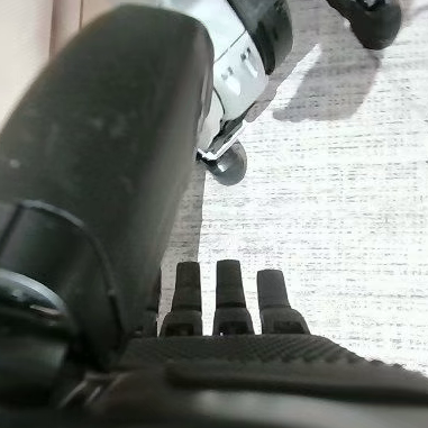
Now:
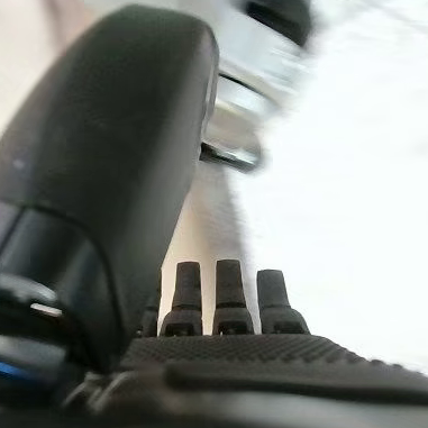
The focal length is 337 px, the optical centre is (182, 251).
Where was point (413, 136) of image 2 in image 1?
[386, 202]
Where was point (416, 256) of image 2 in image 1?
[349, 314]
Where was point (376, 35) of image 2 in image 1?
[387, 96]
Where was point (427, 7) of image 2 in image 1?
out of view
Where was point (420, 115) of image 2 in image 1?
[399, 185]
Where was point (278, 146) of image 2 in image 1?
[263, 165]
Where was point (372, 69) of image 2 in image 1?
[372, 125]
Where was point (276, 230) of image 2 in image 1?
[234, 244]
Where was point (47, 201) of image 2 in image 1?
on the gripper
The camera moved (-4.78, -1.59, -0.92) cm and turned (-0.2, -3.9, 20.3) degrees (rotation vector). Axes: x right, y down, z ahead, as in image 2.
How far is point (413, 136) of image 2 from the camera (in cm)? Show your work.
Same point in image 1: (386, 202)
Lens distortion: small
Without the rotation = (386, 202) rotated by (0.2, 3.9, -20.3) degrees = (387, 124)
Parallax in x = 387 - 413 = -26 px
Pixels from centre = 387 - 182 = 205 px
Depth = (focal length * move right - pixels from centre * move ahead) / parallax = (337 * (-4.78) - 205 * (-0.92)) / (-26) = (-1610.86 - (-188.6)) / (-26) = -1422.26 / (-26) = 54.7 cm
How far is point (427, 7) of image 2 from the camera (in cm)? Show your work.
Same point in image 1: out of view, so can't triangulate
Estimated depth ~ 50.6 cm
